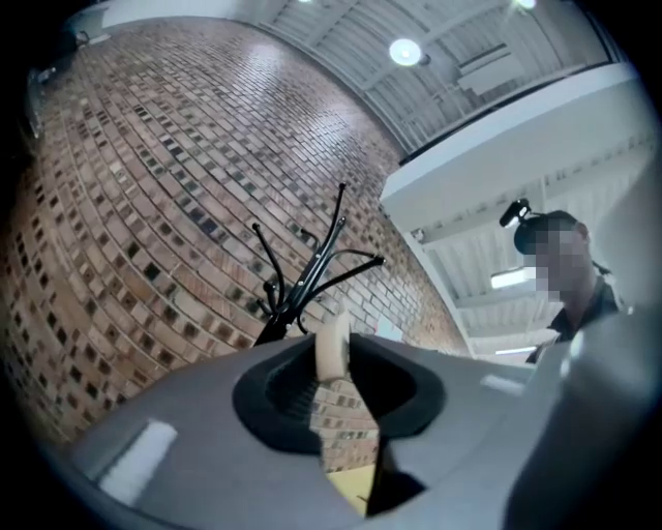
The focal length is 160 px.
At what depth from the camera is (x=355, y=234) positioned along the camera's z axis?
0.93 metres

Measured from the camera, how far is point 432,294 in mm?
1546

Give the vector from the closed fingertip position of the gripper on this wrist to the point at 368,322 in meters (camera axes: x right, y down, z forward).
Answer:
(0.189, 0.293, 0.705)

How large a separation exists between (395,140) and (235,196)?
11.714 ft

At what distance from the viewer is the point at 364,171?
49.73 inches

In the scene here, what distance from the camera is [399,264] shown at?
1.19 meters

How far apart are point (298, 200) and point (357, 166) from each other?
79.4 centimetres

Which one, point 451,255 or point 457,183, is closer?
point 457,183

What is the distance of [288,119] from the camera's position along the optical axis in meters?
0.84

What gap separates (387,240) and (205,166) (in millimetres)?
1191

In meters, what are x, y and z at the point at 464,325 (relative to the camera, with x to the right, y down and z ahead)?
(2.984, 1.489, 2.746)

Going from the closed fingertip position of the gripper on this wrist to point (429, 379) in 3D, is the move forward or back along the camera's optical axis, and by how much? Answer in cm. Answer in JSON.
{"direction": "back", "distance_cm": 6.3}

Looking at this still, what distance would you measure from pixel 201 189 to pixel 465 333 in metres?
4.09

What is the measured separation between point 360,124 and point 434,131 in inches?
79.48

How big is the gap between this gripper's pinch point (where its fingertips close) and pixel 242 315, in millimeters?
488

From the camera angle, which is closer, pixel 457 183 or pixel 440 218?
pixel 457 183

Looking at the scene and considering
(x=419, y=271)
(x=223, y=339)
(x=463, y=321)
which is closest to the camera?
(x=223, y=339)

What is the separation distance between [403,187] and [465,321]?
335.8 cm

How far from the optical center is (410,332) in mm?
1060

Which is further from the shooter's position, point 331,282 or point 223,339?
point 223,339

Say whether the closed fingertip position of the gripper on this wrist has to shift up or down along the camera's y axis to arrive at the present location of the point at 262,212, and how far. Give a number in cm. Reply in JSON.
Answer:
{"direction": "up", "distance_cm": 25.0}

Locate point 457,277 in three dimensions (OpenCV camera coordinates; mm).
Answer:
(1890, 273, 1986)

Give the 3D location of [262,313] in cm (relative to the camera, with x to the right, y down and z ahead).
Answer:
(-25.0, 18.8, 50.5)

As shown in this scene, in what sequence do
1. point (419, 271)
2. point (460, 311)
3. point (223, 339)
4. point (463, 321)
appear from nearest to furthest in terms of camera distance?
point (223, 339)
point (419, 271)
point (460, 311)
point (463, 321)

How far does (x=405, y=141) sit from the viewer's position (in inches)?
106.43

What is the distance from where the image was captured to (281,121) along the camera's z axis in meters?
0.80

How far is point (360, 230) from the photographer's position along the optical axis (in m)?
0.98
